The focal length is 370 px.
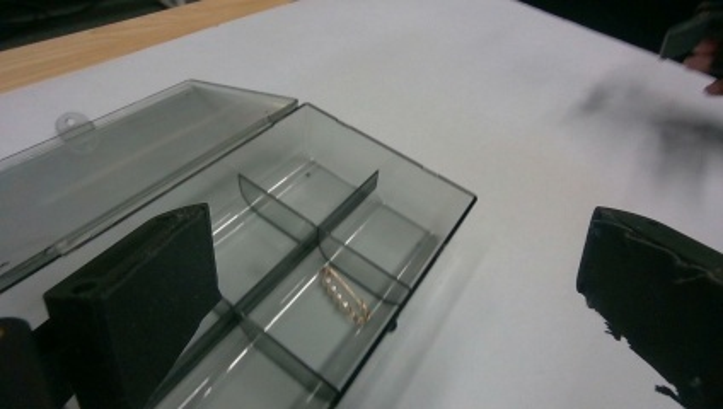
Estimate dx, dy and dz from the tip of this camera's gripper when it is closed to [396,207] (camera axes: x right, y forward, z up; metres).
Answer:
(0.013, 0.133, 0.006)

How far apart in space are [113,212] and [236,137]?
7.4cm

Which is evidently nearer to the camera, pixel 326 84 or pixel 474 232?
pixel 474 232

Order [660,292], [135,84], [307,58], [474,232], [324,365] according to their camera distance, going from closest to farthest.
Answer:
[660,292] < [324,365] < [474,232] < [135,84] < [307,58]

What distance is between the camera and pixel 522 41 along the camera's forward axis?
0.464 m

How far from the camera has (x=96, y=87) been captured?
0.921 feet

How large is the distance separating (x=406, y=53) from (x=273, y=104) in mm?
171

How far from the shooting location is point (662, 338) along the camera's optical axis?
0.065m

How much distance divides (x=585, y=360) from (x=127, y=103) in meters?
0.346

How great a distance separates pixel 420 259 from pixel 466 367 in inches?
2.48

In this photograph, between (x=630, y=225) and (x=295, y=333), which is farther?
(x=295, y=333)

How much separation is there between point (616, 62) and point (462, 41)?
211 millimetres

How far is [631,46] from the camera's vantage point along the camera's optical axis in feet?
1.709

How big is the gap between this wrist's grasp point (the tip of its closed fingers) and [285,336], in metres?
0.101

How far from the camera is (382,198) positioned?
0.248m

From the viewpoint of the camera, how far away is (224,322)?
174 mm

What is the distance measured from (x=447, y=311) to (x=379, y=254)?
0.050 metres

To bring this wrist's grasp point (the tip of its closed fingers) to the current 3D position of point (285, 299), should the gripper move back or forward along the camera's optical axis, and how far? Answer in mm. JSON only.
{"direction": "forward", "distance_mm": 80}

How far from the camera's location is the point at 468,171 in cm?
28.5

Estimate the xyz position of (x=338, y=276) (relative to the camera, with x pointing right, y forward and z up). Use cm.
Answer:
(-1.3, 20.7, -4.0)

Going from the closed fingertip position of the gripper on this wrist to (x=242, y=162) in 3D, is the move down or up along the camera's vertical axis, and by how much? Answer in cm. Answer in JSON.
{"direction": "up", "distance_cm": 3.3}

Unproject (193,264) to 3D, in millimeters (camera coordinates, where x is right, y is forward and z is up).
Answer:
(-35, 77, -13)

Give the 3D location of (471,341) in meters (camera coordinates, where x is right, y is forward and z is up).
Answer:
(0.058, 0.196, -0.073)

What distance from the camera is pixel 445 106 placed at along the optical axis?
339 mm

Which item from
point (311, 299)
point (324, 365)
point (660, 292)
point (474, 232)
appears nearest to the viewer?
point (660, 292)

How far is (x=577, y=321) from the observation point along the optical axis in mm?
214

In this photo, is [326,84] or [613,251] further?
[326,84]
